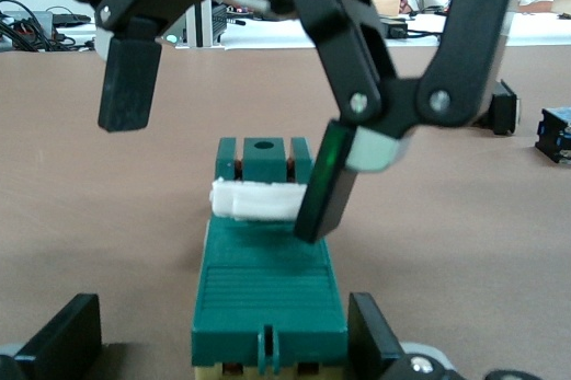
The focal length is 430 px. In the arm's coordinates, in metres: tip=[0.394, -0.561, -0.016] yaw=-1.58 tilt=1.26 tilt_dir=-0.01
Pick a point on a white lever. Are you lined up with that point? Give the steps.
White lever: at (254, 202)
Spot straight below the gripper: (225, 317)
Gap right in the picture ≈ 0.012 m
Gap up in the picture ≈ 0.004 m
Picture right, in the arm's axes = (cos(yaw), sin(yaw)) = (cos(-1.58), sin(-1.58)) = (-0.009, -1.000)
Picture up, in the arm's axes = (-sin(yaw), cos(yaw)) = (1.000, -0.009)
Move = gap right * picture right + gap up * picture up = 0.012 * (-0.009, -1.000) + 0.004 * (1.000, -0.009) = (0.004, -0.012) m
New position = tip + move = (0.394, -0.561) + (0.004, -0.012) = (0.398, -0.573) m
Length of the move = sqrt(0.004^2 + (-0.012)^2) = 0.013 m
Lined up (within 0.02 m)? 0.013 < 0.02, so yes
